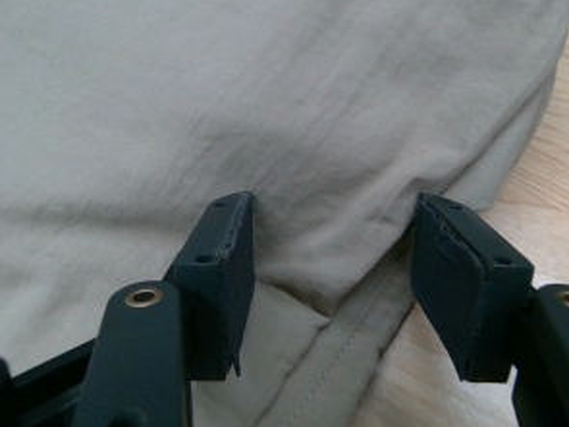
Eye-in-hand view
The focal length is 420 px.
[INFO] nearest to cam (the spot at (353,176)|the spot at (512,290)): The spot at (512,290).
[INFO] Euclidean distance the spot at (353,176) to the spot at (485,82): 1.4 inches.
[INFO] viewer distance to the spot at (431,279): 3.4 inches.
